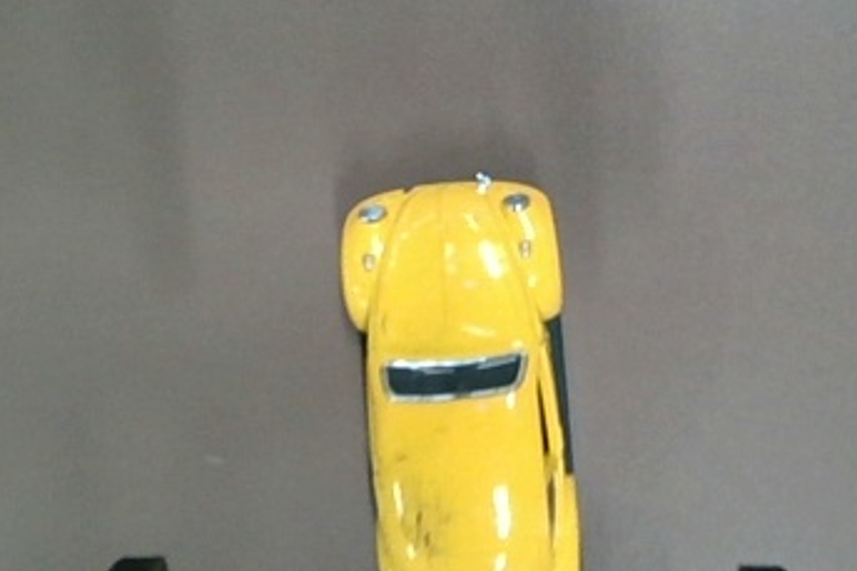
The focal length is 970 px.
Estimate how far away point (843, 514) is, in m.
0.24
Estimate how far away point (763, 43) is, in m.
0.22
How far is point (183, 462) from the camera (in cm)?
23.5
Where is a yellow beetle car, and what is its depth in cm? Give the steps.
Position in the image: (449, 265)
Endpoints: (370, 423), (565, 398)
Span in the image = √((565 − 370)² + (423 − 398)²) = 197 px
Real span ≈ 4.2 cm
Depth = focal length × real span / span in the image = 970 × 4.2 / 197 = 20.7 cm
